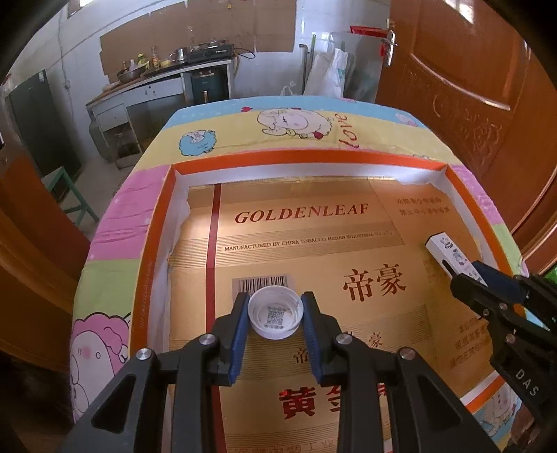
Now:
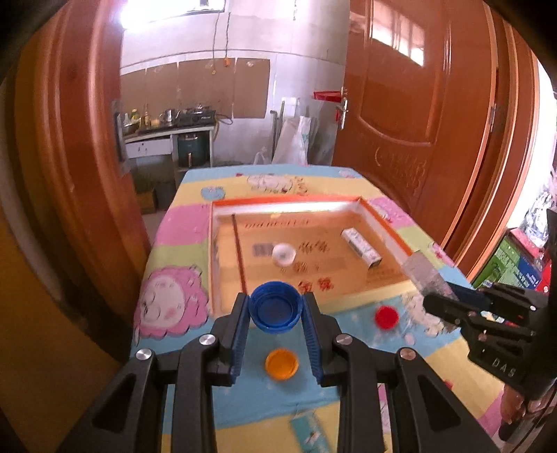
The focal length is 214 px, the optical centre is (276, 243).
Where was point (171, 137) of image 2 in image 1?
[181, 75]
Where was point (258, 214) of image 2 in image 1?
[266, 184]
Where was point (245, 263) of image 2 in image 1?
hidden
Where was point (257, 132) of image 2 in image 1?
[285, 66]
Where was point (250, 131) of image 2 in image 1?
[276, 65]
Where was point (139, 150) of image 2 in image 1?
[146, 93]
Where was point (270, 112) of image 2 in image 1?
[299, 45]
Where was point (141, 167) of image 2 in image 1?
[153, 110]
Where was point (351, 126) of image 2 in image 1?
[401, 63]
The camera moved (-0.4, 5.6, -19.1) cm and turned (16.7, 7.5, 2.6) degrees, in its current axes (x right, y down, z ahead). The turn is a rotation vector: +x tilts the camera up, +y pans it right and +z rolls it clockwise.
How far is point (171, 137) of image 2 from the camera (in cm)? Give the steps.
In image 1: (181, 75)
Lens distortion: too large to triangulate
Depth by eye ≈ 136.8 cm
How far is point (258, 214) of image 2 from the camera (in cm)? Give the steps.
In image 1: (266, 184)
Lens distortion: small
Corrected for the turn = (266, 184) rotated by (-16.7, -7.5, -2.6) degrees = (237, 249)
Parallax in y = 249 - 214 = 35 px
Pixels from centre = 249 - 243 = 6 px
Depth = (focal length * move down - pixels from centre * move ahead) / parallax = (214 * 5.6 - 6 * (-19.1)) / 35 = (1198.4 - (-114.6)) / 35 = 1313 / 35 = 37.5 cm
